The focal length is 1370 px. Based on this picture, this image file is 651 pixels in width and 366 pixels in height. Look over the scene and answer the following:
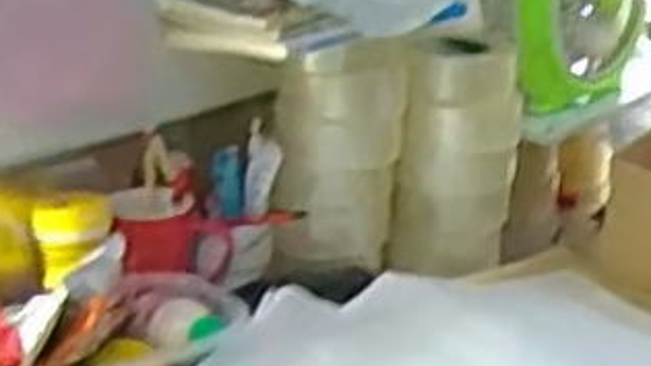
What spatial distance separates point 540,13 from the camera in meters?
1.392

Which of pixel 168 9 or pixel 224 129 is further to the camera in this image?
pixel 224 129

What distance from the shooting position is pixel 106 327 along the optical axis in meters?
1.083

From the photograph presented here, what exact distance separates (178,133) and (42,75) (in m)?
0.143

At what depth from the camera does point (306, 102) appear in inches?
51.20

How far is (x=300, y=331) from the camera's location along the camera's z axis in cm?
113.3

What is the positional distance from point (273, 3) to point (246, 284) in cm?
25.5

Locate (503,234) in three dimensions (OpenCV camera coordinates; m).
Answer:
(0.182, 0.053, 1.397)

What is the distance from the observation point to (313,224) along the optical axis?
4.196 ft

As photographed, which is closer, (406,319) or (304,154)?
(406,319)

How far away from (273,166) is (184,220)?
0.099 metres

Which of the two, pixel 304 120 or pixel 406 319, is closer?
pixel 406 319

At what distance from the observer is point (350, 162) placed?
1.286m

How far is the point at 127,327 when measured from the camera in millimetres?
1100

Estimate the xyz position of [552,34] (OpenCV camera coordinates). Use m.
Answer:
(0.235, -0.155, 1.405)

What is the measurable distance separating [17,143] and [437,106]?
0.407m

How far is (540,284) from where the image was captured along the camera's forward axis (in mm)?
1285

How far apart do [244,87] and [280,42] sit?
0.500ft

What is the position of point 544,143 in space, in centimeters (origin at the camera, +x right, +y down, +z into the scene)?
(22.5, -4.1, 139.5)

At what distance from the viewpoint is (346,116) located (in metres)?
1.272

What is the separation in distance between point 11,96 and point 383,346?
1.246ft
